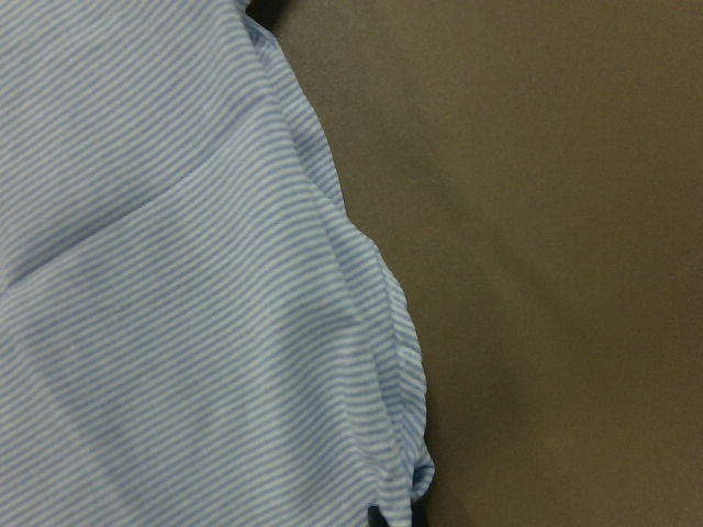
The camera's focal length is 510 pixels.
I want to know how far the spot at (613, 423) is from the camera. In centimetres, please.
15.9
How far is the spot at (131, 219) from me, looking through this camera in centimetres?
15.4
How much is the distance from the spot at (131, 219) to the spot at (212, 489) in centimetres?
8.4
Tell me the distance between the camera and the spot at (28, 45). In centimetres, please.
15.6
